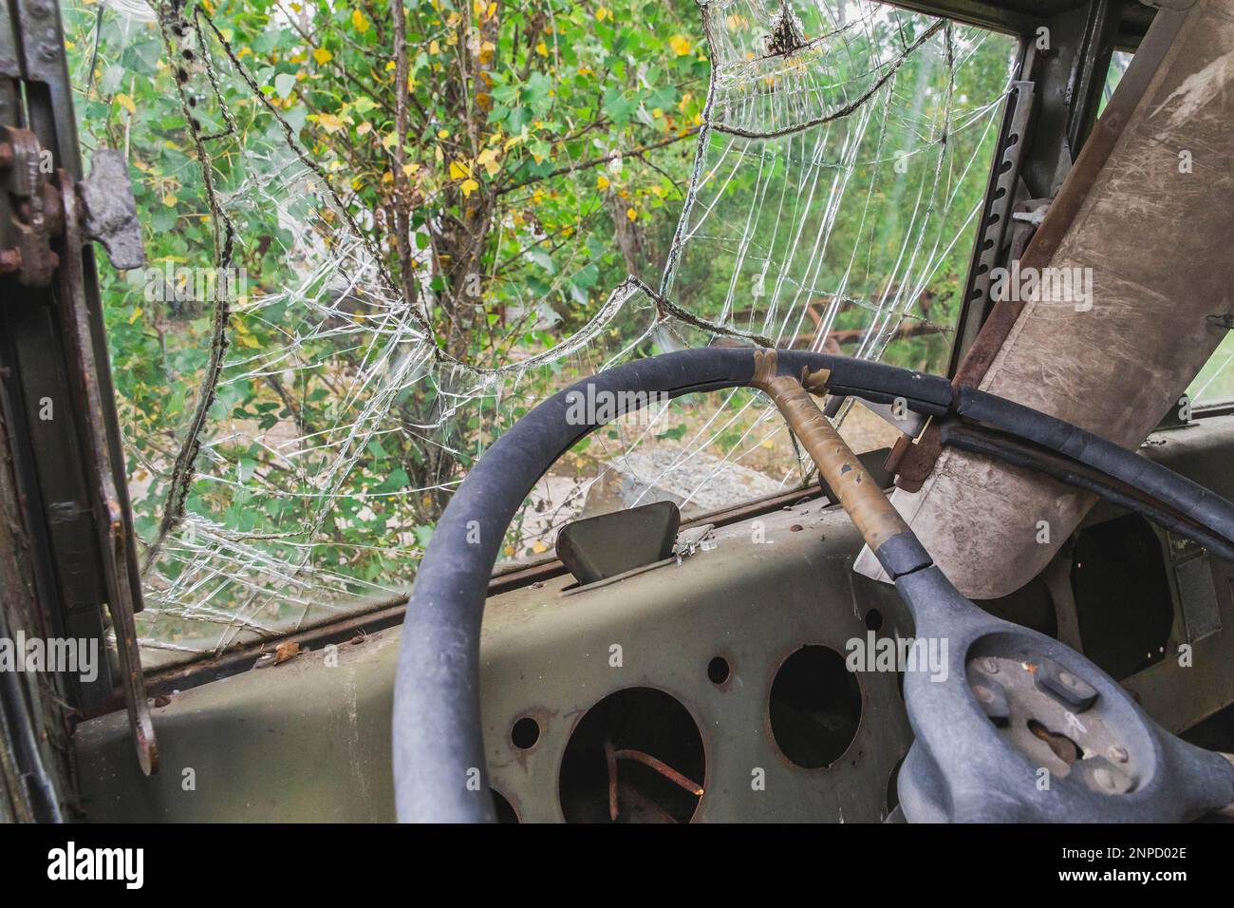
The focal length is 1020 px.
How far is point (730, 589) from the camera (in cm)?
64.5
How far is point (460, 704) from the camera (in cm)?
33.7
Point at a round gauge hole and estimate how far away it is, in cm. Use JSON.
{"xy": [633, 761], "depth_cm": 64.8}
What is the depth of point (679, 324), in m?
0.881
